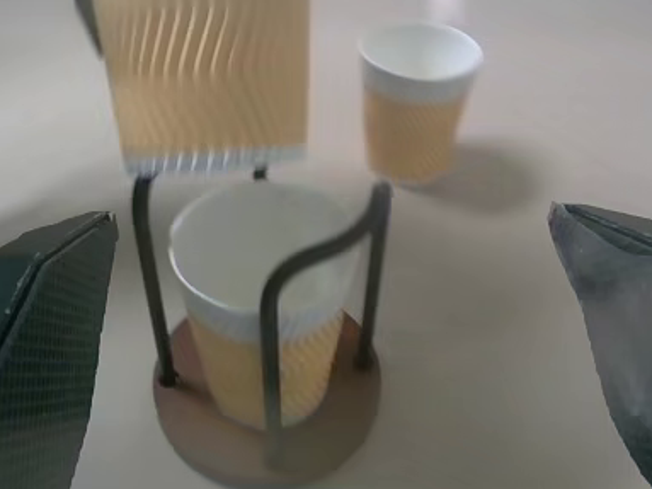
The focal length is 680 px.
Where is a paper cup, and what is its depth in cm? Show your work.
Pixel: (421, 67)
Endpoints: (365, 103), (465, 103)
Span in pixels = 465 − 365 = 100 px
Actual span ≈ 5.8 cm
Distance from the camera = focal length × actual span / span in pixels = 680 × 5.8 / 100 = 39.4 cm
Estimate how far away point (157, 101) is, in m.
0.20
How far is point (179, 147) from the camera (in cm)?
19.8
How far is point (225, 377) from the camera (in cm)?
26.1
